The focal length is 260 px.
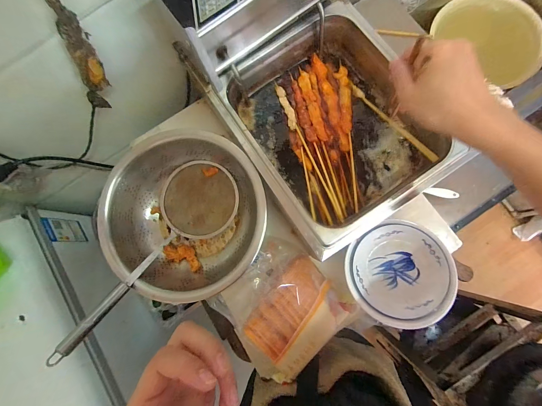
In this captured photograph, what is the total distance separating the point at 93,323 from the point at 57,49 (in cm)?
43.4

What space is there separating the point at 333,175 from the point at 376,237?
128 millimetres

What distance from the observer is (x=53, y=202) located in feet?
2.033

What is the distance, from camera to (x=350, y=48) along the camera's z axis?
0.449 meters

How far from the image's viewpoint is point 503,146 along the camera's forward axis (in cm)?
22.3

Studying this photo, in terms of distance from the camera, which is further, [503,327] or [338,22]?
[503,327]

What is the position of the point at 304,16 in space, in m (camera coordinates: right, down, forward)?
(0.053, -0.296, 0.404)

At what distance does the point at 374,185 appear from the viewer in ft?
1.408

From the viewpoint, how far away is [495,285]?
1197 mm

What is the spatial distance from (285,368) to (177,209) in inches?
13.05

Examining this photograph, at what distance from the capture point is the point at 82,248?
64.7 cm

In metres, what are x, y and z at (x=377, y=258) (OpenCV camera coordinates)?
(0.182, 0.095, 0.433)

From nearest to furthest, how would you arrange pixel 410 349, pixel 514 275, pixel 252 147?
pixel 252 147 → pixel 410 349 → pixel 514 275

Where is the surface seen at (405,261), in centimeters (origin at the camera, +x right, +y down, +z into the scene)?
(22.6, 9.8, 42.6)

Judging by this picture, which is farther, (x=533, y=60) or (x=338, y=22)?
(x=533, y=60)

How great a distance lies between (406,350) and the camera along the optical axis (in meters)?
0.887

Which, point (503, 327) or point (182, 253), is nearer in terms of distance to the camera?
point (182, 253)

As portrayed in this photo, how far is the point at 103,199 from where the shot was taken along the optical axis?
0.420 m

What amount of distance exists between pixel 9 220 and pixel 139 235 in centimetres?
31.8

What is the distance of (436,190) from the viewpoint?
0.533 m

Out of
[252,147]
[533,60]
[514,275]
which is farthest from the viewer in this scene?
[514,275]

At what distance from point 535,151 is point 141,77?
0.606 metres

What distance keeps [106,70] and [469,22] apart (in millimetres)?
949
